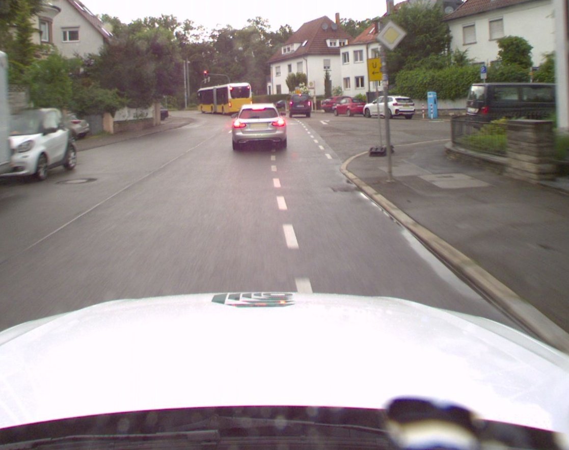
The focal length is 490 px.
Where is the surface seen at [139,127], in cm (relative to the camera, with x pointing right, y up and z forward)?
(-980, 640, 3196)

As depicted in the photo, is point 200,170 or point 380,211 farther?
point 200,170

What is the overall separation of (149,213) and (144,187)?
2.19m

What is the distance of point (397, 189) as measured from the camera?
8745mm

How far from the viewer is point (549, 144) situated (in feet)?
31.8

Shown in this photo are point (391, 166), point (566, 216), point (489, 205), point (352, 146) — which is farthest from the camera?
point (352, 146)

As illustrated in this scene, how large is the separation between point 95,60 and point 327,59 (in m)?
41.1

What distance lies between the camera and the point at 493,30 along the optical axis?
36.0 meters

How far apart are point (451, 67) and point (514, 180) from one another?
30.4m

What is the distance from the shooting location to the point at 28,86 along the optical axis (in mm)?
17899

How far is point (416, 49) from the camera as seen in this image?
39.8 metres

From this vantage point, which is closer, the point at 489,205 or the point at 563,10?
the point at 489,205

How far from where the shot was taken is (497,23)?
35575mm

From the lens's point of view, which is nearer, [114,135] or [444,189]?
[444,189]

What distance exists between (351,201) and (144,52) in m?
27.3

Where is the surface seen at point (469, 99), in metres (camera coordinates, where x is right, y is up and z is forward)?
(7.14, 4.87, 19.22)

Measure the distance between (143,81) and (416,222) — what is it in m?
27.2

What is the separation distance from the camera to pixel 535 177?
8283mm

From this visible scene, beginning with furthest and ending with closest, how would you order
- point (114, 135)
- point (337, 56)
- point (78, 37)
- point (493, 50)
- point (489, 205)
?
point (337, 56) → point (78, 37) → point (493, 50) → point (114, 135) → point (489, 205)

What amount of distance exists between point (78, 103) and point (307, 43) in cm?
4586

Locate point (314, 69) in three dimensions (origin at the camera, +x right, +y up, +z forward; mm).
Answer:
(4098, 21013, 65751)

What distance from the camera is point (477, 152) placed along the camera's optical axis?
36.4 ft

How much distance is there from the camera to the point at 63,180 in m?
10.8
